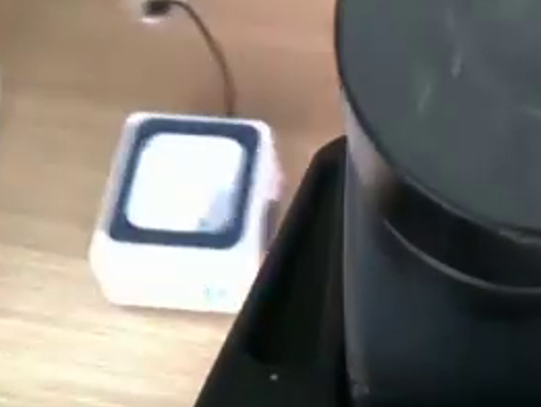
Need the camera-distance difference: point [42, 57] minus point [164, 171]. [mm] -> 162 millimeters.
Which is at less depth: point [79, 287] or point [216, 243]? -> Point [216, 243].
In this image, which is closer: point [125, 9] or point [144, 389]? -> Point [144, 389].
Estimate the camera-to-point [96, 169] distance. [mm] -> 514 millimeters.
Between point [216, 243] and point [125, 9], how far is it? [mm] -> 297 millimeters.
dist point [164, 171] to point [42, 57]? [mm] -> 222 millimeters.
